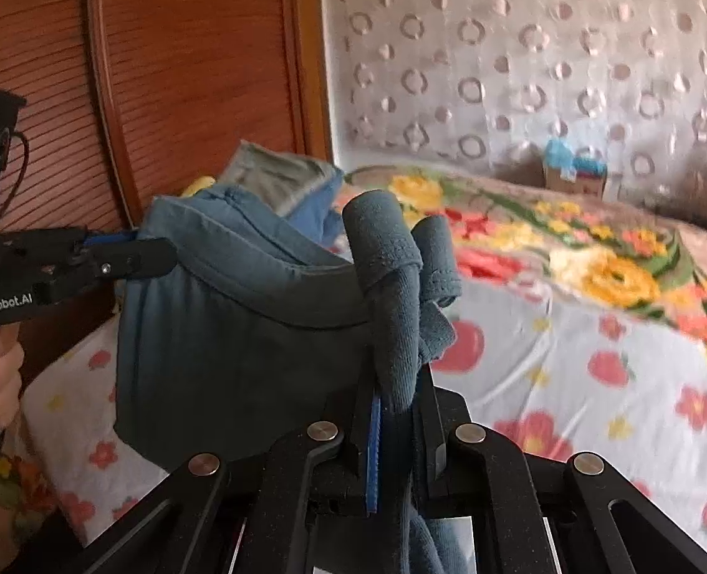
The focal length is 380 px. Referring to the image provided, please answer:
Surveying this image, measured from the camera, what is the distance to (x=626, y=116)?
1.389 meters

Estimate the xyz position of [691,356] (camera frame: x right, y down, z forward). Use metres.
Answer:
(0.355, 0.085, 0.286)

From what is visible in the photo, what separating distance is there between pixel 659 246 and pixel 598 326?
0.910m

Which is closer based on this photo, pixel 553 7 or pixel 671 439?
pixel 671 439

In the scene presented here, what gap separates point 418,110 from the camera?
6.468 feet

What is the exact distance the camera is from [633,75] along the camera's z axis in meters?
1.250

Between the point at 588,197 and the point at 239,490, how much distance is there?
148.9 cm

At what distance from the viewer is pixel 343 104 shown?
2180 millimetres

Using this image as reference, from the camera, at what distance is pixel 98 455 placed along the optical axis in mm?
277

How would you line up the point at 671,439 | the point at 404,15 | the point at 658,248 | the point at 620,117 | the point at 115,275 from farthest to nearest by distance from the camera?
1. the point at 404,15
2. the point at 620,117
3. the point at 658,248
4. the point at 671,439
5. the point at 115,275

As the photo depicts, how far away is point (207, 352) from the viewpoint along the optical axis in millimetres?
179

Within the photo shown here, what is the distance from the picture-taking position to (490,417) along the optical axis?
0.963ft

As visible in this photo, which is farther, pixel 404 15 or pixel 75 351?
pixel 404 15

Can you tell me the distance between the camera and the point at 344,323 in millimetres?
151

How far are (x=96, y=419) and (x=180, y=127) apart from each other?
0.830m

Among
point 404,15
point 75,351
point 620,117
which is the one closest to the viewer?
point 75,351

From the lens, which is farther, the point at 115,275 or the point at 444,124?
the point at 444,124

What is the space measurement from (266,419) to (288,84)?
1.302 meters

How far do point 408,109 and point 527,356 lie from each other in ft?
6.512

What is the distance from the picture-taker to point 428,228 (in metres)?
0.131

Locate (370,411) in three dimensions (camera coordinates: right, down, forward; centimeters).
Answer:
(0.4, 3.1, 9.1)

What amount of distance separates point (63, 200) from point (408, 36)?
1835mm

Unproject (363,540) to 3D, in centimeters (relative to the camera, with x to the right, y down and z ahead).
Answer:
(0.1, 7.5, 9.5)
